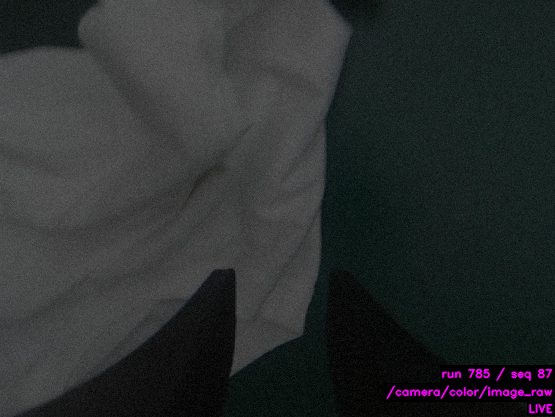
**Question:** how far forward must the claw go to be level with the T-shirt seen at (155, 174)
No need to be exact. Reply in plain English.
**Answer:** Still 11 cm.

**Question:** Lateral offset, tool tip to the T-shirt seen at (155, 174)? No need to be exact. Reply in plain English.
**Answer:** Maybe 7 cm to the left.

